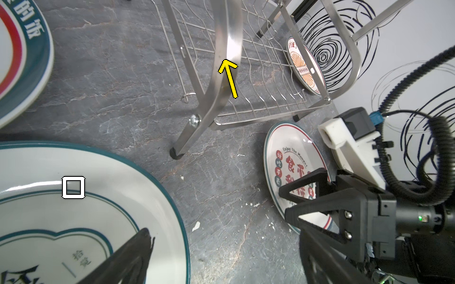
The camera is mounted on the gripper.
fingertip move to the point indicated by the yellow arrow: Right by 0.1 centimetres, up by 8.6 centimetres, forward by 4.0 centimetres.
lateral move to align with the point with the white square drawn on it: Left by 12.4 centimetres.
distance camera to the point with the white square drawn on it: 13.0 centimetres.
